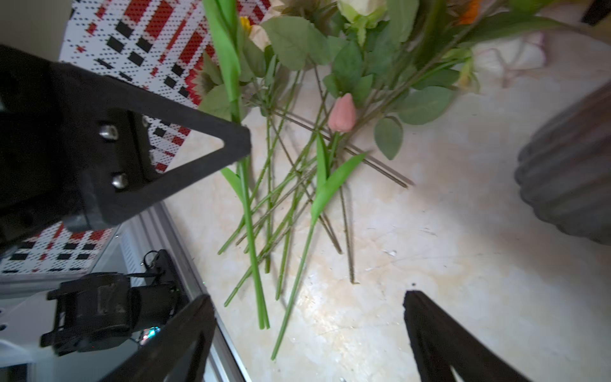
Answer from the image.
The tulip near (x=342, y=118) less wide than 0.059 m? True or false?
true
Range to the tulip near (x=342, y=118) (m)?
0.267 m
